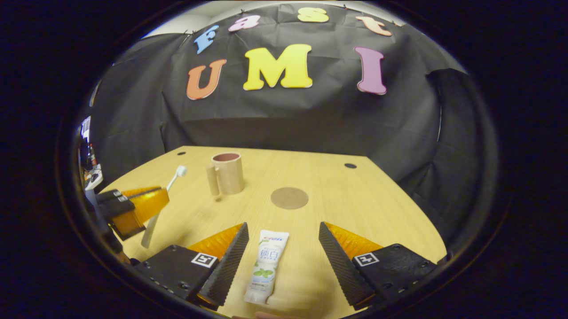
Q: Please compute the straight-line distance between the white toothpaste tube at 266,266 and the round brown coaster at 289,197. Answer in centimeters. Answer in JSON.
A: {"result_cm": 20.4}
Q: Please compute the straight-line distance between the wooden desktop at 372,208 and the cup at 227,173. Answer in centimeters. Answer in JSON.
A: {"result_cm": 36.4}
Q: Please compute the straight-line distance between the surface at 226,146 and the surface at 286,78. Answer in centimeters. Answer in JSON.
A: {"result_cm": 53.8}
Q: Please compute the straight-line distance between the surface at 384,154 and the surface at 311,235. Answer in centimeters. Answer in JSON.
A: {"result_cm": 61.6}
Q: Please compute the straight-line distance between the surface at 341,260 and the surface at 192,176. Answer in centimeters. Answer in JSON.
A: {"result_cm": 50.2}
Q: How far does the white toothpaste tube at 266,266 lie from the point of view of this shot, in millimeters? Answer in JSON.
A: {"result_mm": 146}
